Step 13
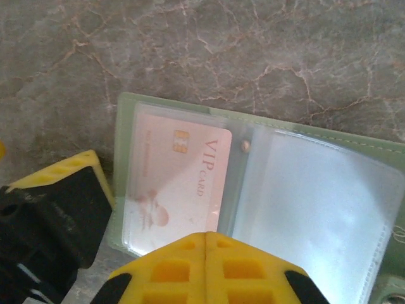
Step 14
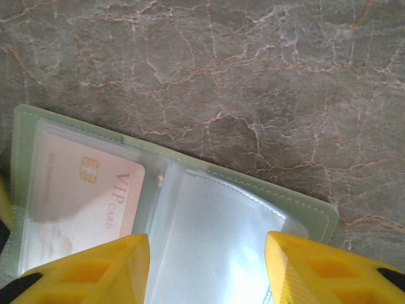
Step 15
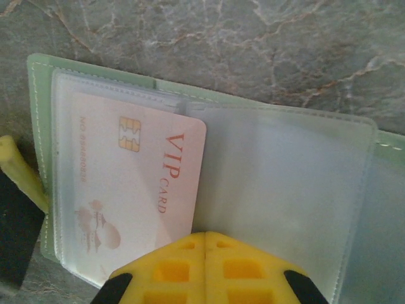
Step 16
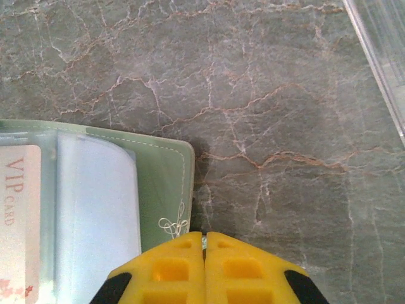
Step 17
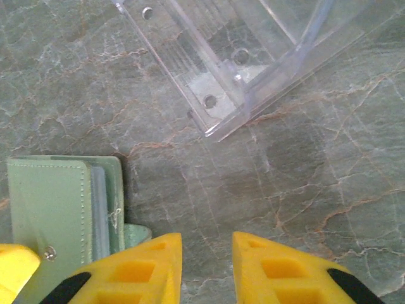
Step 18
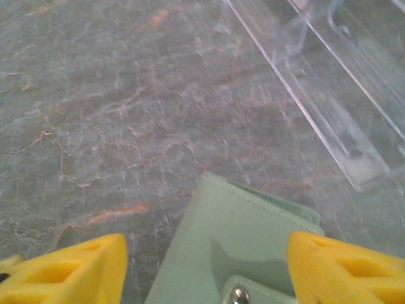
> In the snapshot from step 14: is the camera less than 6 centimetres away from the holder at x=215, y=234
no
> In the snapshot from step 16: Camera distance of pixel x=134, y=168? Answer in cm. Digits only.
11.0
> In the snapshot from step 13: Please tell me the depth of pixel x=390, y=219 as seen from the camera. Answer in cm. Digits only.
10.4
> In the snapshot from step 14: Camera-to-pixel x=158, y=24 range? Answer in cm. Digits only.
11.1
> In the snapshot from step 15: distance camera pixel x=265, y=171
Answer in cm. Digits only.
8.3
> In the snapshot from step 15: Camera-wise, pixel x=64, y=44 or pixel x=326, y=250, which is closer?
pixel x=326, y=250
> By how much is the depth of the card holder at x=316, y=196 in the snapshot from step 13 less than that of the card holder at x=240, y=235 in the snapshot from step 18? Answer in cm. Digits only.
2.7
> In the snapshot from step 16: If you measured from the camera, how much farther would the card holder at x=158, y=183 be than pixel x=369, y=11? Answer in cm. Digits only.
2.8
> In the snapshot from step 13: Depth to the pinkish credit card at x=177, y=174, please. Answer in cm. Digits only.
14.6
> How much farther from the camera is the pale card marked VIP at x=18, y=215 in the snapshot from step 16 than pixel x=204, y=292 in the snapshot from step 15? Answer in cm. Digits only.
5.4
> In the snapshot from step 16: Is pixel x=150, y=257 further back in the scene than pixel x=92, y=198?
no
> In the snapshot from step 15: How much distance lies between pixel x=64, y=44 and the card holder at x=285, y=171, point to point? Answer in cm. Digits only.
10.1
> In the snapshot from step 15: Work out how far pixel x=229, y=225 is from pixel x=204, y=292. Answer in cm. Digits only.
3.8
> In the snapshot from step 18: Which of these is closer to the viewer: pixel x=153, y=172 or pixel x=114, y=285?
pixel x=114, y=285
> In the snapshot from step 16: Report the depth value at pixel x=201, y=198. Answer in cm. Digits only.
10.7
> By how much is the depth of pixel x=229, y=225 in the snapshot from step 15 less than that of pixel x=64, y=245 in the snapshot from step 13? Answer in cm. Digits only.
3.1
